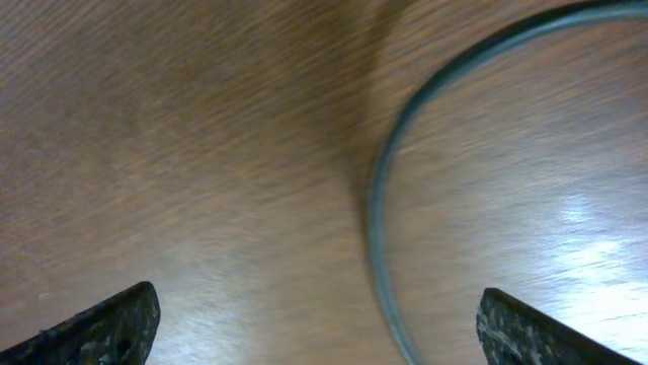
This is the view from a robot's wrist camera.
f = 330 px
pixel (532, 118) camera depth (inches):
4.7
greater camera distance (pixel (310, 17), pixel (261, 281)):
pixel (261, 281)
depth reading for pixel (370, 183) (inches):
5.4
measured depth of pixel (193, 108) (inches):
5.6
